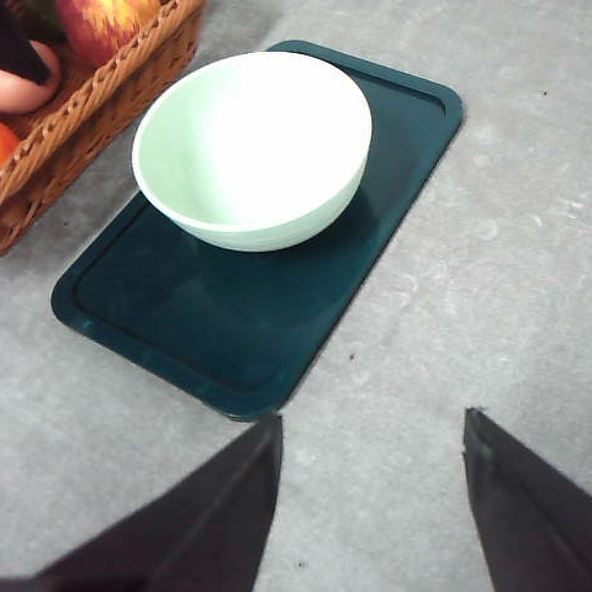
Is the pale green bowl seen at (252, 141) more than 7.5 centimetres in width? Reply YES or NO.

YES

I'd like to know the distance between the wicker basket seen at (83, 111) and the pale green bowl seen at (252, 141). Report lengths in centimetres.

9.9 centimetres

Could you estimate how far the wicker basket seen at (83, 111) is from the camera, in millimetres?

334 millimetres

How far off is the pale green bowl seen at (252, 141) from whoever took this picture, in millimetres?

364 millimetres

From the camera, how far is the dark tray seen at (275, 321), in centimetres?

32.0 centimetres

